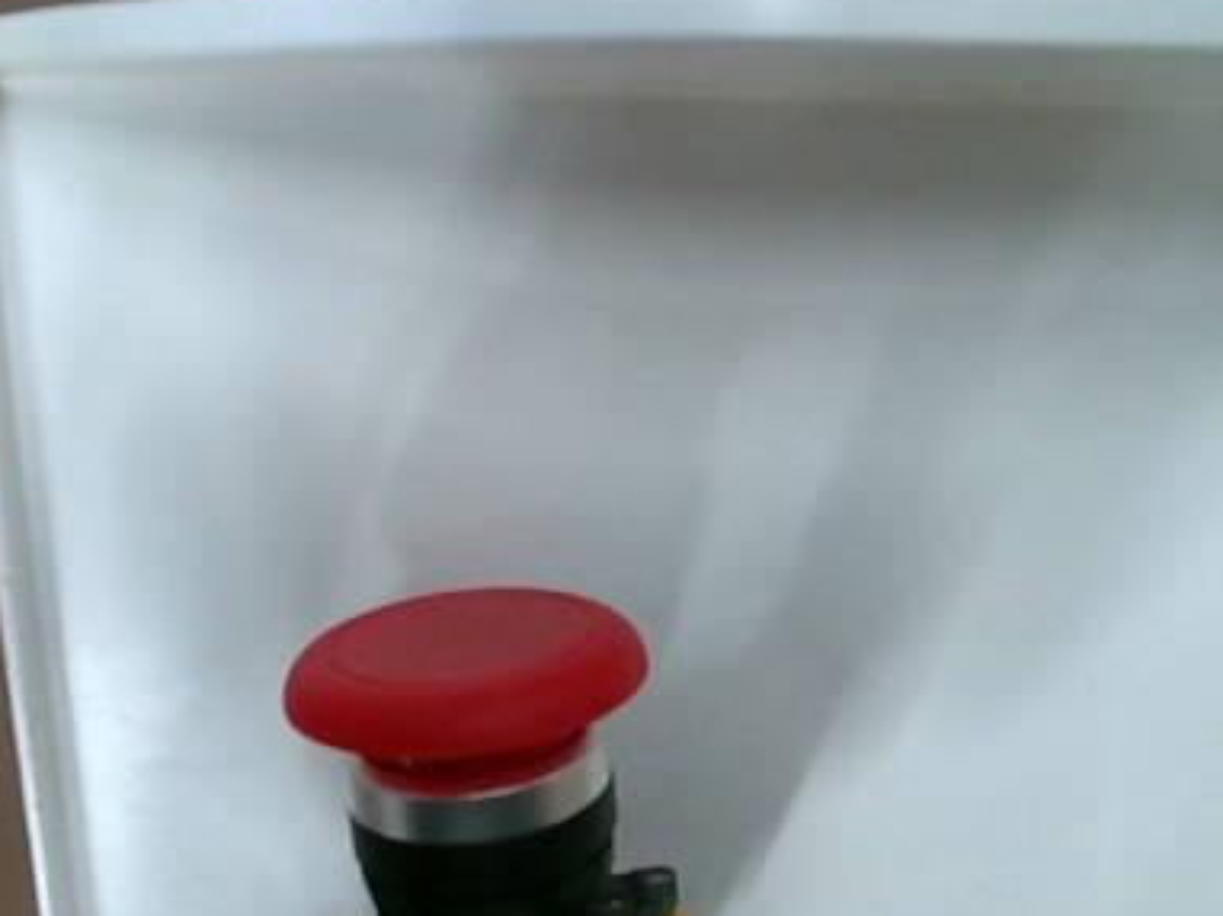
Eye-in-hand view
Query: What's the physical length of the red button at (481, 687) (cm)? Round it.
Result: 4 centimeters.
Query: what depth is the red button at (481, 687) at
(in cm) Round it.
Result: 13 centimeters.
